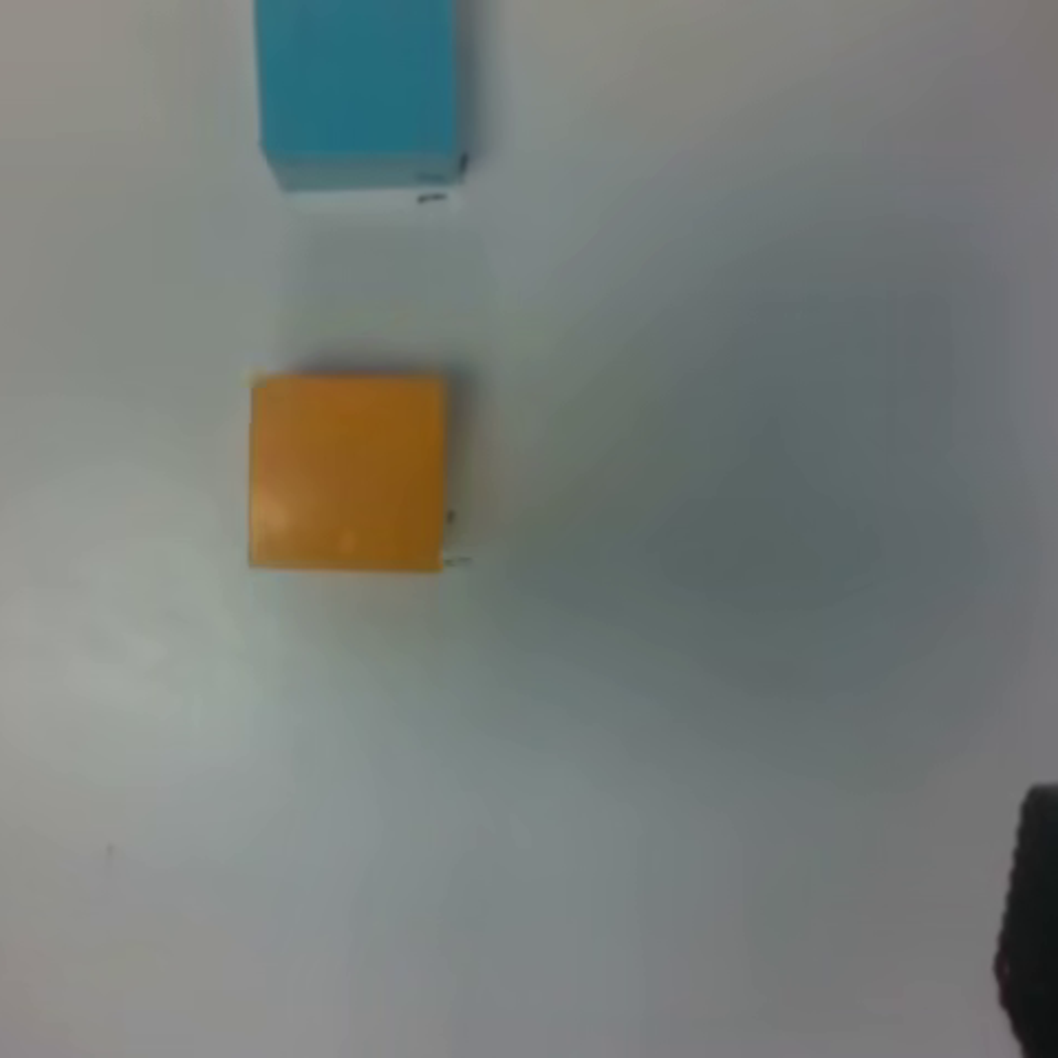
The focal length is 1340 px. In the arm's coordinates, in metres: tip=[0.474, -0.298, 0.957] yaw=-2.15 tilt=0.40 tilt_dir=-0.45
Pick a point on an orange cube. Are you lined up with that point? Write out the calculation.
Orange cube: pixel (347, 468)
Spot straight below the gripper: (441, 653)
Gap right in the picture ≈ -0.020 m
Gap up in the picture ≈ 0.043 m
Picture right, in the arm's axes = (cos(yaw), sin(yaw)) = (cos(-2.15), sin(-2.15)) = (-0.547, -0.837)
Picture up, in the arm's axes = (-sin(yaw), cos(yaw)) = (0.837, -0.547)
Move = gap right * picture right + gap up * picture up = -0.020 * (-0.547, -0.837) + 0.043 * (0.837, -0.547) = (0.047, -0.007) m
Goal = tip + move = (0.474, -0.298) + (0.047, -0.007) = (0.521, -0.305) m
Length of the move = sqrt(0.047^2 + (-0.007)^2) = 0.048 m
Lined up (within 0.02 m)? 0.048 >= 0.02, so no
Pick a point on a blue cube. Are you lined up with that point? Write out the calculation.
Blue cube: pixel (355, 89)
Spot straight below the gripper: (441, 653)
Gap right in the picture ≈ -0.018 m
Gap up in the picture ≈ 0.122 m
Picture right, in the arm's axes = (cos(yaw), sin(yaw)) = (cos(-2.15), sin(-2.15)) = (-0.547, -0.837)
Picture up, in the arm's axes = (-sin(yaw), cos(yaw)) = (0.837, -0.547)
Move = gap right * picture right + gap up * picture up = -0.018 * (-0.547, -0.837) + 0.122 * (0.837, -0.547) = (0.112, -0.052) m
Goal = tip + move = (0.474, -0.298) + (0.112, -0.052) = (0.586, -0.350) m
Length of the move = sqrt(0.112^2 + (-0.052)^2) = 0.123 m
Lined up (within 0.02 m)? 0.123 >= 0.02, so no
